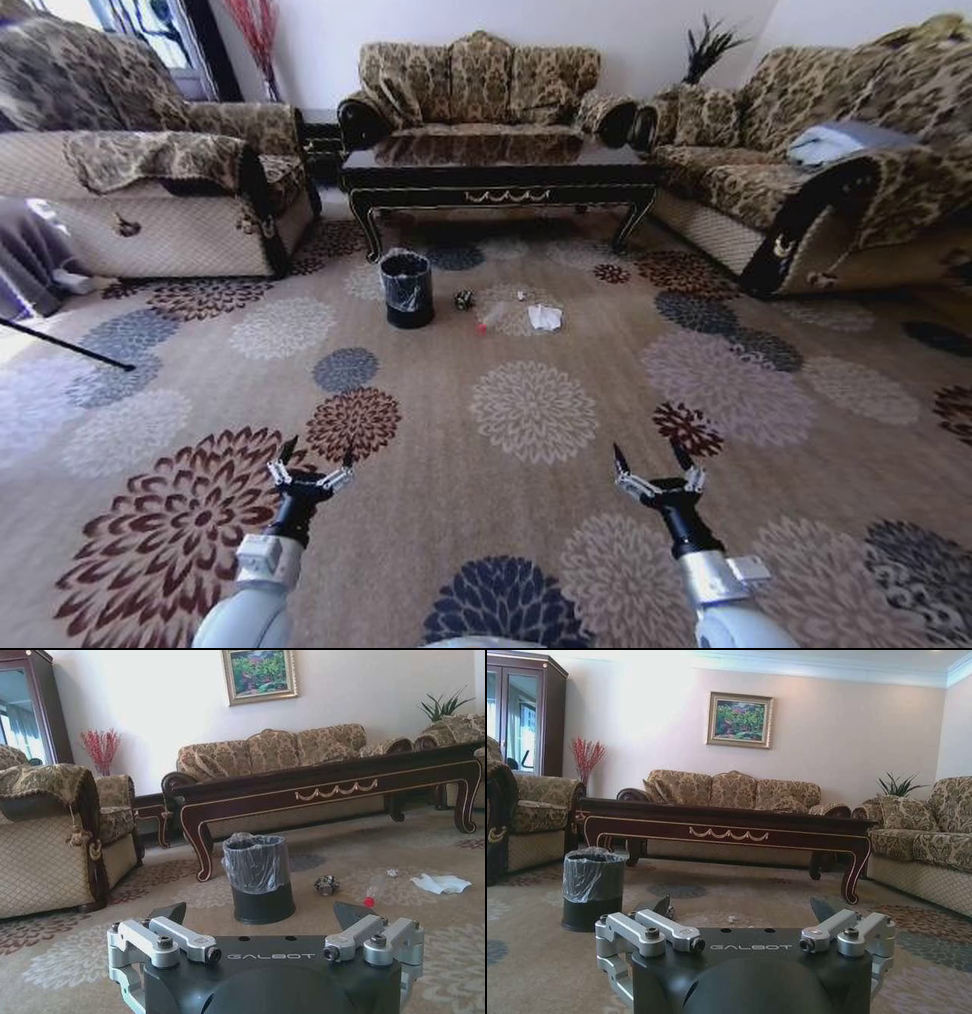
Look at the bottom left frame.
Prompt: Say which is nearer to the lens: the bin located at (257, 877) or the spot at pixel (104, 834). Answer in a sentence.
Response: Comparing the bin located at (257, 877) with the spot at pixel (104, 834), the nearer to the camera is the bin located at (257, 877).

Prompt: Is the spot at pixel (329, 791) or is the ball located at (327, 884) the farther one from the camera? Answer in a sentence.
Response: Of the spot at pixel (329, 791) and the ball located at (327, 884), the one with the larger depth is the spot at pixel (329, 791).

Prompt: Depth to the paper located at (440, 883), please. Answer in a sentence.
Response: The distance from the camera to the paper located at (440, 883) is 1.13 m.

Prompt: Measure how much further back the spot at pixel (109, 662) is relative to the spot at pixel (79, 830). Answer in a sentence.
Response: How much farther the spot at pixel (109, 662) is than the spot at pixel (79, 830) from the camera: 2.12 m.

Prompt: camera to the spot at pixel (427, 899) distance pls
Answer in a sentence.
Response: The spot at pixel (427, 899) has a depth from the camera of 1.05 m.

